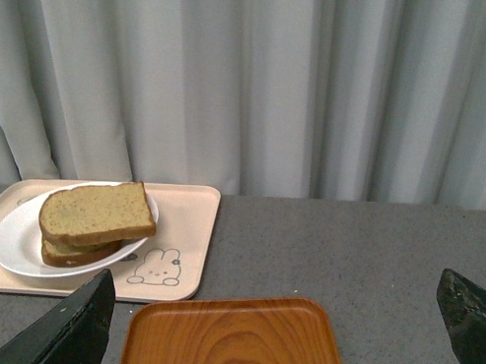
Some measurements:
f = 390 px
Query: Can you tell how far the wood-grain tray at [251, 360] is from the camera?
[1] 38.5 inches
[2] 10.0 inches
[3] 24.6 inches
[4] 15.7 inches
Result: 4
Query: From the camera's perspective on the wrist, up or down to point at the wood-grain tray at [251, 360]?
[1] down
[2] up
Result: 1
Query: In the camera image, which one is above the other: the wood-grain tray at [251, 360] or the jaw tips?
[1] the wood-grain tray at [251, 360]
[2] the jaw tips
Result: 2
